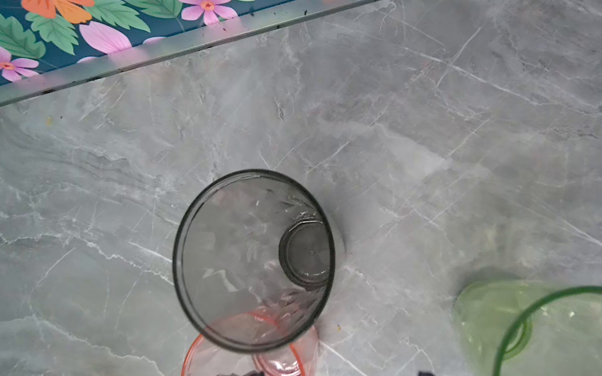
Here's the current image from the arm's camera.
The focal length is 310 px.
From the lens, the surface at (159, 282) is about 321 mm away.
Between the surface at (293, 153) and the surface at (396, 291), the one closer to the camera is the surface at (396, 291).
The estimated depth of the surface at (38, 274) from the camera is 356 mm.
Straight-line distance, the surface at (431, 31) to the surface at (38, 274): 466 mm.
